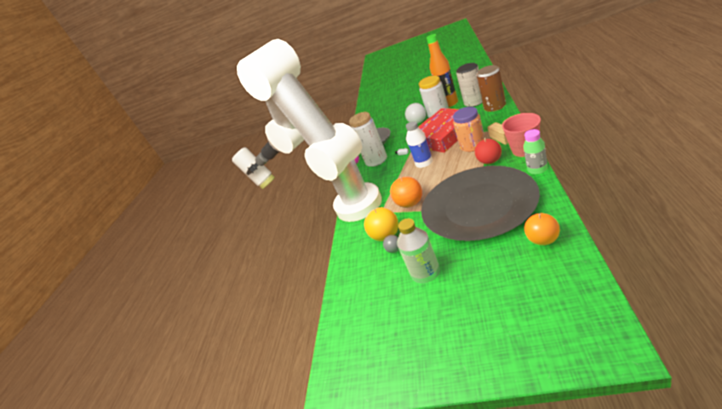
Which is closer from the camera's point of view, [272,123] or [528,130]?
[528,130]

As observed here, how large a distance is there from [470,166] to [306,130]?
43.0 cm

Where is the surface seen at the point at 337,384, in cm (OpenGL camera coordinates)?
(-4.1, -31.2, -72.1)

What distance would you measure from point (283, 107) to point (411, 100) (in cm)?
71.0

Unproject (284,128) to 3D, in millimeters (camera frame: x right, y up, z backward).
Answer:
(-203, 203, -1109)

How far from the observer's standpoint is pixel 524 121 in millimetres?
1044

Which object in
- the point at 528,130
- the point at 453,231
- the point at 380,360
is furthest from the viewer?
the point at 528,130

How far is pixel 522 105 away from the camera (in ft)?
8.496

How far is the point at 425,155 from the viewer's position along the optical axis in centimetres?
114.2

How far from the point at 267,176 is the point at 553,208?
841 millimetres

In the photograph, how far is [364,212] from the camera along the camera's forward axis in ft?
3.483

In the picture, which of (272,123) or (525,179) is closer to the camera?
(525,179)

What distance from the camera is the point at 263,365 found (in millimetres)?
1721

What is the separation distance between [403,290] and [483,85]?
69.9 cm

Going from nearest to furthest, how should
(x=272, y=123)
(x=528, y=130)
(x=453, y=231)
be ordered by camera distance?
(x=453, y=231)
(x=528, y=130)
(x=272, y=123)

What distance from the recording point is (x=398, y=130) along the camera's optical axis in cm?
139.1

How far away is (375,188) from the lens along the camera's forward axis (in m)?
1.098

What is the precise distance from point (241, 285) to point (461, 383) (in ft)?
5.754

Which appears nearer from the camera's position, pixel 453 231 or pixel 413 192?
pixel 453 231

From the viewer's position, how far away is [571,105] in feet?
7.837

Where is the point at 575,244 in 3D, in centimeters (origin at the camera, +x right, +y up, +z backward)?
(39.5, -7.3, -76.9)

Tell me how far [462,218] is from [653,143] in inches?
59.20

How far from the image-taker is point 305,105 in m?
0.959
